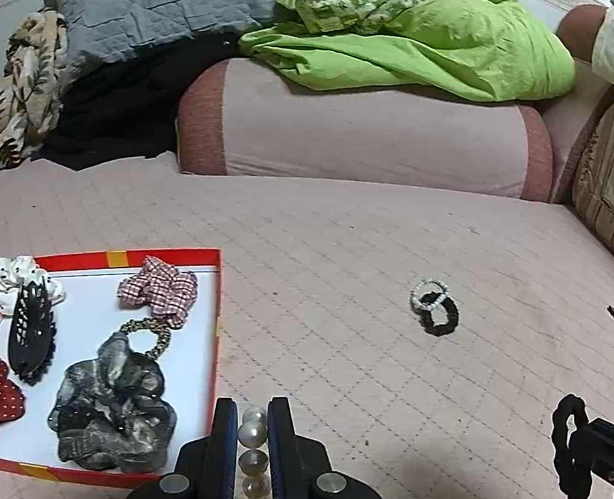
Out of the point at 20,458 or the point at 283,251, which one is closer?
the point at 20,458

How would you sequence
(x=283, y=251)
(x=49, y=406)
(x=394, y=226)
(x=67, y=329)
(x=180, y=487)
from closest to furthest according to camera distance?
(x=180, y=487), (x=49, y=406), (x=67, y=329), (x=283, y=251), (x=394, y=226)

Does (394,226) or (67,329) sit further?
(394,226)

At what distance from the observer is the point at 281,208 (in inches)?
22.16

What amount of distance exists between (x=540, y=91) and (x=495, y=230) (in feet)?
1.333

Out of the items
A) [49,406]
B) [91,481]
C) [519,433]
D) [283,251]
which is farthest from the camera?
[283,251]

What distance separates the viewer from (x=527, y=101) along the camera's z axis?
28.92 inches

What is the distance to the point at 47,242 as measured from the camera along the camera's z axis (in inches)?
17.95

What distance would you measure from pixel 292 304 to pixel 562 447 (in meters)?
0.300

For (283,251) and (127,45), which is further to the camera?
(127,45)

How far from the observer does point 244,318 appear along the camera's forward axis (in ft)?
1.202

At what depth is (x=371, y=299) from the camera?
41.0cm

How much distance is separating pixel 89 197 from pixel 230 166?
265 millimetres

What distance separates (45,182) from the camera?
1.980 ft

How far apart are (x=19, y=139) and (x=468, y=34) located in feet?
3.150

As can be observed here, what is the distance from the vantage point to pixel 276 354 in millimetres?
332

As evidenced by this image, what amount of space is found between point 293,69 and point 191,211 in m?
0.323

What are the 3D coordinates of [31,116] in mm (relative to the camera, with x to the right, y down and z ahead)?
(-594, -334, 649)

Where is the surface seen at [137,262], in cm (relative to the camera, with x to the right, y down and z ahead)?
(-19.2, 1.1, 40.1)

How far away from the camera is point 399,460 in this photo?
0.250 metres

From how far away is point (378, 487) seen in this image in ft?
0.751

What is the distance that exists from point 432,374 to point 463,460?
0.092m

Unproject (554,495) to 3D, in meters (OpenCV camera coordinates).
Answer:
(0.222, 0.189, 0.219)
